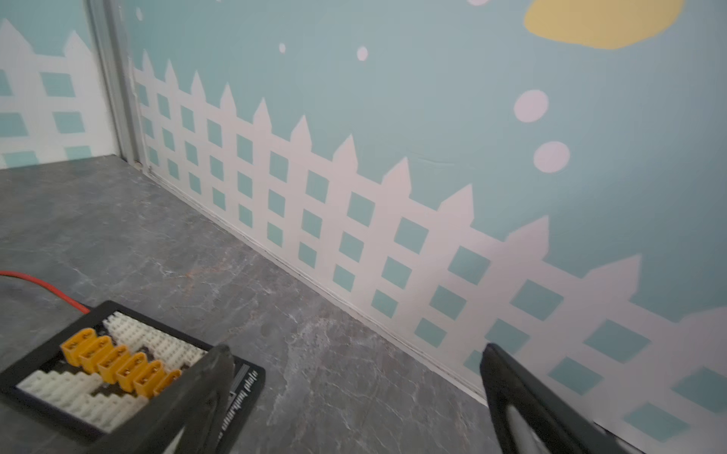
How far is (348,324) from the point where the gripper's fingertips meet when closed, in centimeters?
17.9

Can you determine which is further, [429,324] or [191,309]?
[429,324]

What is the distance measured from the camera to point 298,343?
0.23 metres

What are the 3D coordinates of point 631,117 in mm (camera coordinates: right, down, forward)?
(168, -59, 155)

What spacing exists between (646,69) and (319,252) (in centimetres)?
31.1

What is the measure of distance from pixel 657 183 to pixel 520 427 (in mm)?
180

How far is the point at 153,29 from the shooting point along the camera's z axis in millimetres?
350

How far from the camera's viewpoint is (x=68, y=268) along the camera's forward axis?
9.38 inches

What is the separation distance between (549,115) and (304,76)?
0.707ft

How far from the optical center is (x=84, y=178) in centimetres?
35.0

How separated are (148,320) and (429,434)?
23.6cm

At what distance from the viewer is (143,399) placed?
15.8 cm

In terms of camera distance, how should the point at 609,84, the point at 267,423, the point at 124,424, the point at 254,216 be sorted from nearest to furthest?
the point at 124,424, the point at 609,84, the point at 267,423, the point at 254,216

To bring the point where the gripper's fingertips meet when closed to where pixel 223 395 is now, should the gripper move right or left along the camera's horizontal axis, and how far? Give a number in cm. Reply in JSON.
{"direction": "left", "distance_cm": 5.0}

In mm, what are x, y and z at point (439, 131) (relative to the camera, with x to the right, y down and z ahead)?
(68, -70, 213)

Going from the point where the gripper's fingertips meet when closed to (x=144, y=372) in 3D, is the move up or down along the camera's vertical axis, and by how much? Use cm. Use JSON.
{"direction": "down", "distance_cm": 4.1}

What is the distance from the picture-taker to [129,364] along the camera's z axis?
167 millimetres

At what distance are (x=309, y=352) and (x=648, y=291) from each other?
264 millimetres

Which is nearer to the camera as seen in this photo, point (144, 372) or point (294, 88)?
point (144, 372)

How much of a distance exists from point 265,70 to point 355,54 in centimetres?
11.5

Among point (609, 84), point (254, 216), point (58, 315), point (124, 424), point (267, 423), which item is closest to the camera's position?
point (124, 424)

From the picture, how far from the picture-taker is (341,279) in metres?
0.33

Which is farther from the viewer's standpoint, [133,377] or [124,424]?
[133,377]

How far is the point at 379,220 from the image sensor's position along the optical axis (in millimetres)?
272

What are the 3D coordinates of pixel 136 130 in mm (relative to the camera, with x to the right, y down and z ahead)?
(-389, -146, 444)

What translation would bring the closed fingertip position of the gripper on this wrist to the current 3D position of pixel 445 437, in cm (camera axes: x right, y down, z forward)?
(6.4, 11.0, 10.6)

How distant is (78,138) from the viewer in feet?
1.33
